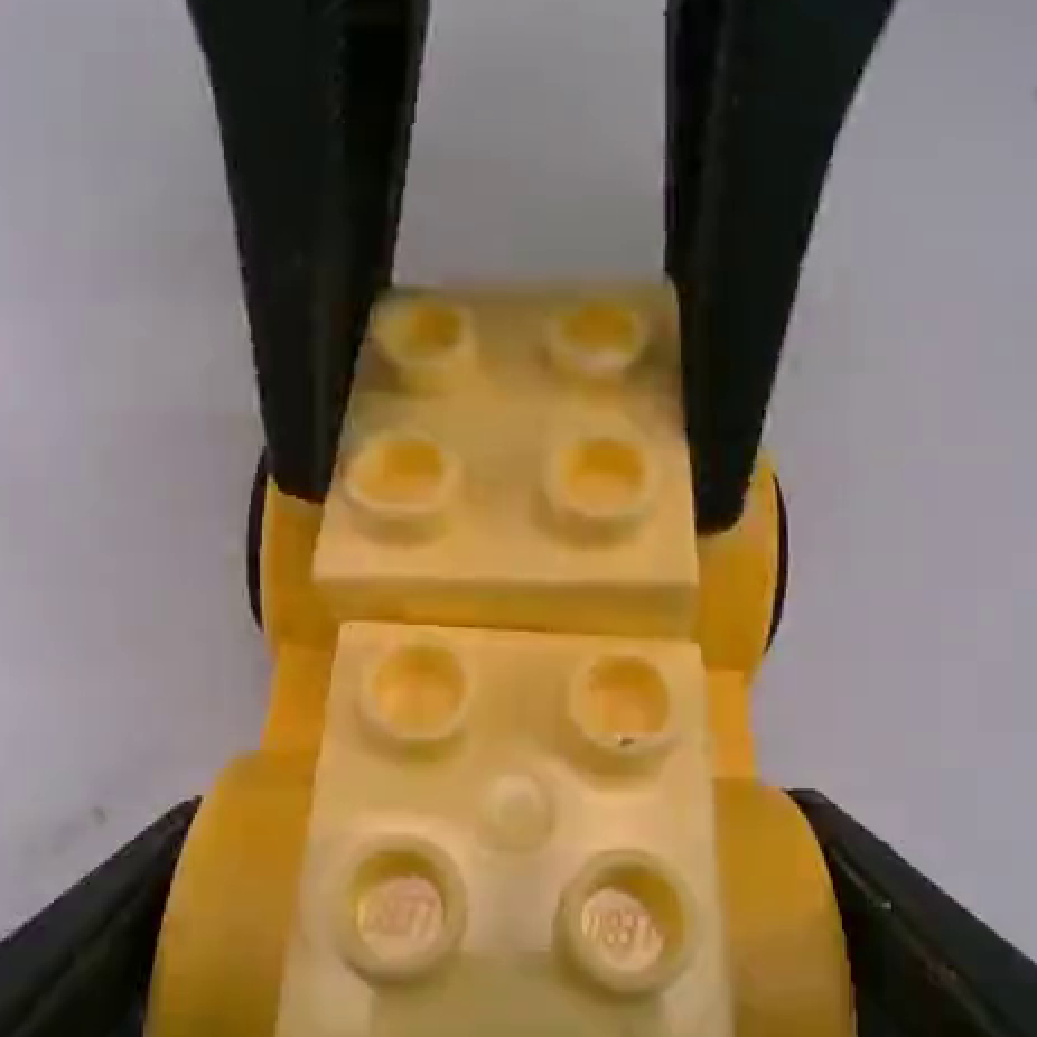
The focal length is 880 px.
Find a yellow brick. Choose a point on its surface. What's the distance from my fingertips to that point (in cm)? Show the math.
Where the fingertips would meet: at (498, 843), depth: about 9.5 cm
Yellow brick: at (511, 888), depth: about 6.4 cm
Forward = object depth - fingertip depth = 6.4 - 9.5 = -3.1 cm
Right of the fingertips: about 0.1 cm
Down from the fingertips: about -0.8 cm
Total distance = sqrt(forward^2 + right^2 + down^2) = sqrt((-3.1)^2 + 0.1^2 + (-0.8)^2) = 3.2 cm
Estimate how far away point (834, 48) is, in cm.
6.3
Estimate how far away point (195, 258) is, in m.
0.16
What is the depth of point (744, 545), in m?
0.09
